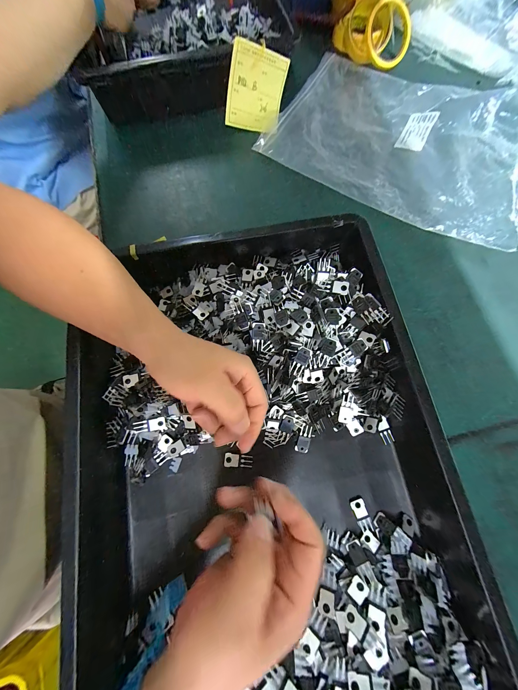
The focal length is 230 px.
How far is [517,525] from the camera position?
0.270 meters

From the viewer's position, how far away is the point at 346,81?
1.511 feet

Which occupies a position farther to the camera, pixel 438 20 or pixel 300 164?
pixel 438 20

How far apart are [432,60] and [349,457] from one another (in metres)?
0.816

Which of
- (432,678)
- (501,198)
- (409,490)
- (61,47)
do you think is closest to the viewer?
(432,678)

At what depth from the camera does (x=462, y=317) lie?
33.6 centimetres

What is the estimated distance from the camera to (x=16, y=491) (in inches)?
9.06

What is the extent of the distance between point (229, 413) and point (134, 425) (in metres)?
0.161

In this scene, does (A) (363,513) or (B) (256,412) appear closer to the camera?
(B) (256,412)

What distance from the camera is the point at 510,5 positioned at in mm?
466

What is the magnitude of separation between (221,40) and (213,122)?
0.118 metres

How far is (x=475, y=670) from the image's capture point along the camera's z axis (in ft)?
0.643

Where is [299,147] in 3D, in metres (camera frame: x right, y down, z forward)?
(0.072, -0.356, 0.407)

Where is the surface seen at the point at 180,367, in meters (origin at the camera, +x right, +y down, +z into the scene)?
(-0.061, 0.017, 0.175)

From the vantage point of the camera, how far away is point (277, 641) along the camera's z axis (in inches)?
5.27

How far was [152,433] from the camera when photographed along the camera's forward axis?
27.5cm

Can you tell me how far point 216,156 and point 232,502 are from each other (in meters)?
0.536

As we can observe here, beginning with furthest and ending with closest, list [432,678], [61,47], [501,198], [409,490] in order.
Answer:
[501,198]
[61,47]
[409,490]
[432,678]

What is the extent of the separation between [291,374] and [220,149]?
1.442 ft

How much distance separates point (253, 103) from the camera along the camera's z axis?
1.341 ft

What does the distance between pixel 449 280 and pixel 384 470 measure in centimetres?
29.9

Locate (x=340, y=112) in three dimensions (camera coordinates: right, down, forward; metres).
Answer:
(0.160, -0.455, 0.442)

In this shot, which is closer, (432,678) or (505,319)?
(432,678)
